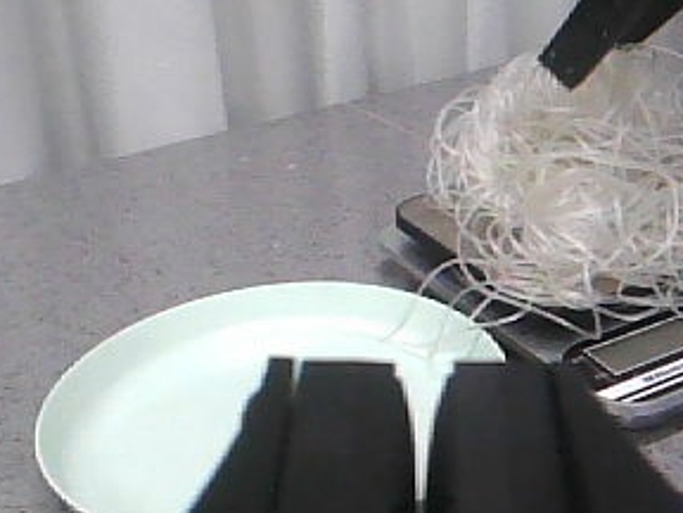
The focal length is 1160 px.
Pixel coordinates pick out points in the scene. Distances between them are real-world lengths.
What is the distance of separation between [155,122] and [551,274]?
413 mm

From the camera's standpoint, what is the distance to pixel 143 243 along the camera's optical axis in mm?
668

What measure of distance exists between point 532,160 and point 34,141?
40.4 centimetres

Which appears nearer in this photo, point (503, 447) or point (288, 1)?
point (503, 447)

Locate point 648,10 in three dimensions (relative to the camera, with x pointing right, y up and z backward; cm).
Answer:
(12.6, 10.1, -46.7)

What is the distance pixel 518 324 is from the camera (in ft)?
1.625

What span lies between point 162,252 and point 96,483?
0.739 ft

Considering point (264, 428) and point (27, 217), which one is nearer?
point (264, 428)

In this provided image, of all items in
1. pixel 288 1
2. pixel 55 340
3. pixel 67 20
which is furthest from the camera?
pixel 288 1

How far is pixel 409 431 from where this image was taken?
10.3 centimetres

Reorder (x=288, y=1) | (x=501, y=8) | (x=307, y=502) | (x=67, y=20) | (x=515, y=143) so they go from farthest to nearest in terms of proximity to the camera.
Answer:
(x=501, y=8), (x=288, y=1), (x=67, y=20), (x=515, y=143), (x=307, y=502)

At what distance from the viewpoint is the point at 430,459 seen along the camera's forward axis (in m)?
0.103

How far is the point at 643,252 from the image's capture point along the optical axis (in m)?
0.491

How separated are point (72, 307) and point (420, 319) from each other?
0.617 ft

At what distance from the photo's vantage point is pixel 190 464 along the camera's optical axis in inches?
18.08

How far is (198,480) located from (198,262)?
207 mm

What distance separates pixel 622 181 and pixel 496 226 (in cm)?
6.6

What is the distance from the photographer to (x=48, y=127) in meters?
0.802

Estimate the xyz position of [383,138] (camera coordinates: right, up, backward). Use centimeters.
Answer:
(2.9, 8.1, -80.3)

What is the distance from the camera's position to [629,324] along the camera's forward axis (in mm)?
488

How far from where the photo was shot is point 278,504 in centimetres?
9.1

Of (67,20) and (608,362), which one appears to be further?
(67,20)

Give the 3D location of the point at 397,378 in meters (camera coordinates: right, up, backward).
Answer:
(0.005, -0.011, -0.110)
